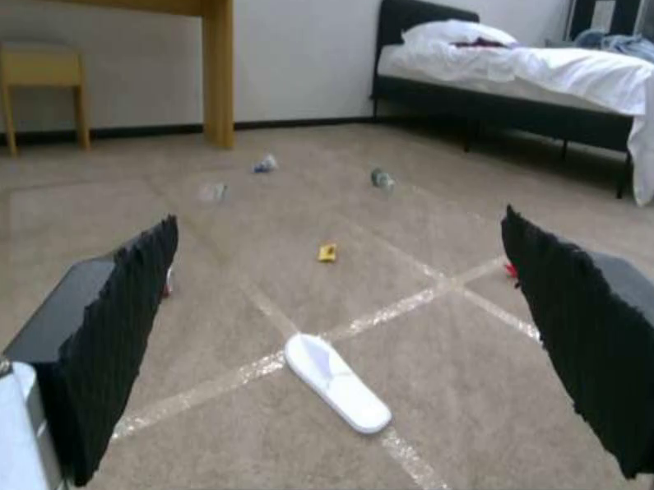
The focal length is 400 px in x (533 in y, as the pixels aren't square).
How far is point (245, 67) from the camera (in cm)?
283.7
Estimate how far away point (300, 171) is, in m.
2.144
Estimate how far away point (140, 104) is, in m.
2.477
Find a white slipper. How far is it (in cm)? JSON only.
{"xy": [336, 381], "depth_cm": 81.8}
